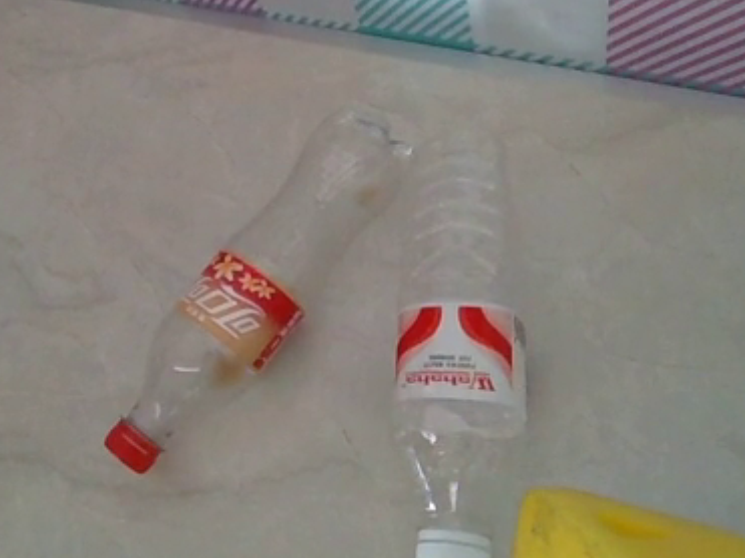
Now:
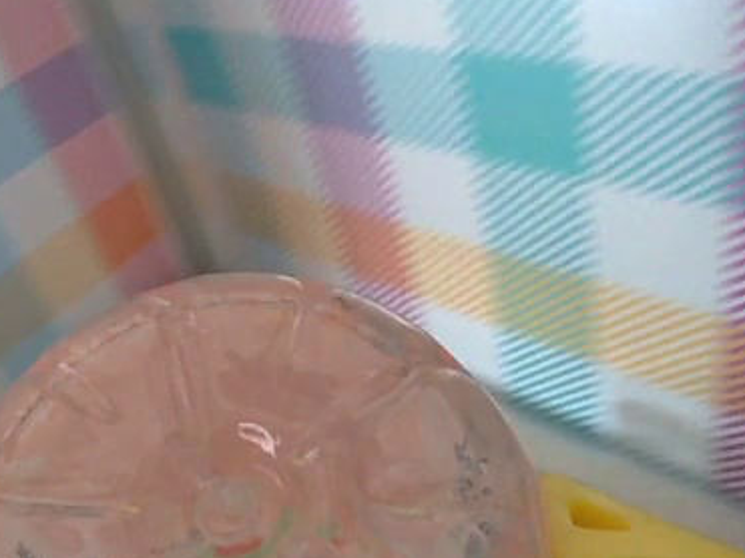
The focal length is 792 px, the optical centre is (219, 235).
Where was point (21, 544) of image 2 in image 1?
moved
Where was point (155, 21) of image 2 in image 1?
out of view
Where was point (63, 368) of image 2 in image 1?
moved
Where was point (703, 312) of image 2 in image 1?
out of view
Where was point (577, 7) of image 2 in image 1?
out of view
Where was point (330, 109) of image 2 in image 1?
out of view
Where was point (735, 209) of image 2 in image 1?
out of view
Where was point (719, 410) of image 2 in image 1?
out of view
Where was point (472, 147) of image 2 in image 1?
out of view
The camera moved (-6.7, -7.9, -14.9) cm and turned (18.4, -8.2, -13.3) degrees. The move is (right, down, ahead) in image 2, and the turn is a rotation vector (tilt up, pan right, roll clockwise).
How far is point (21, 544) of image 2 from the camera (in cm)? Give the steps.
Same point in image 1: it moved, so can't triangulate
Depth by eye ≈ 7.0 cm
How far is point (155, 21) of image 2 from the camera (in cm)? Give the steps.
Same point in image 1: out of view, so can't triangulate
Depth by eye ≈ 79.8 cm
